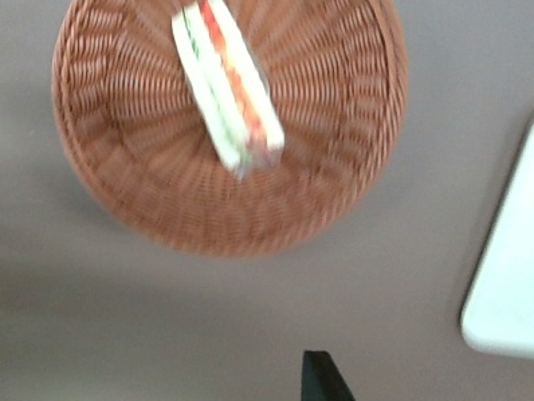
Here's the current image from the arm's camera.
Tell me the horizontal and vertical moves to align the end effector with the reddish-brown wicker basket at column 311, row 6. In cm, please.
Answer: Right by 11.7 cm and up by 16.1 cm
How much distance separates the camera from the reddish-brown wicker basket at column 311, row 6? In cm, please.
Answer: 44.4 cm
